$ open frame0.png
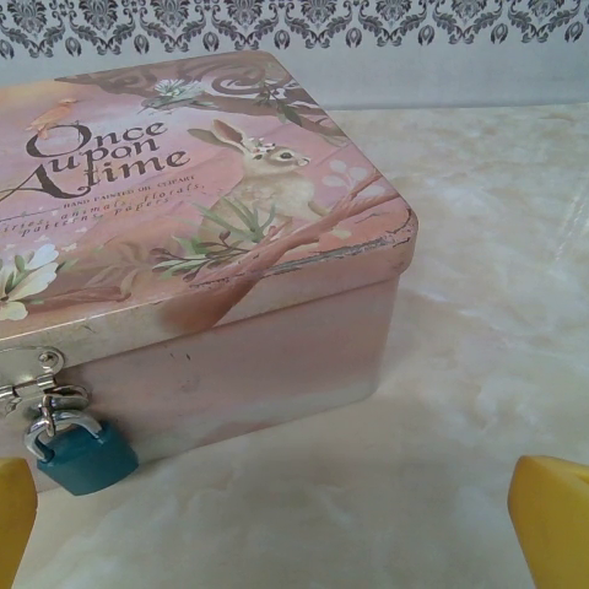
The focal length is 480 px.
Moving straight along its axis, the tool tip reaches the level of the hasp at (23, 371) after 0.040 m.
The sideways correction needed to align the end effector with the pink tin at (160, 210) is 0.036 m left.
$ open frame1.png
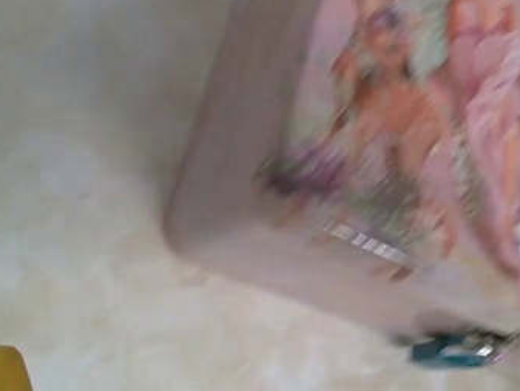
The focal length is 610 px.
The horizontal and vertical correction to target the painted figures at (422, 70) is 0.031 m right and 0.009 m up.
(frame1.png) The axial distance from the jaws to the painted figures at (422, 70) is 0.130 m.
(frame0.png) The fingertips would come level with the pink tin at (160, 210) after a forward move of 0.087 m.
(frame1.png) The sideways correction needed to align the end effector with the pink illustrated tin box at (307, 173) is 0.006 m left.
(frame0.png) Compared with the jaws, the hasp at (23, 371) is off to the left.
